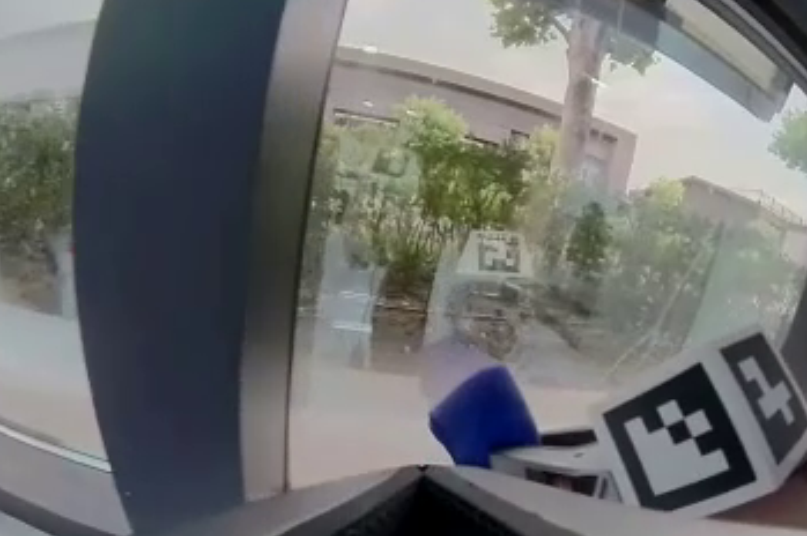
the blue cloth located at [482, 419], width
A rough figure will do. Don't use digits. Seven centimetres.
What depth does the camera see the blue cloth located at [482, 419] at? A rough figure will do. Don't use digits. Twenty-five centimetres.
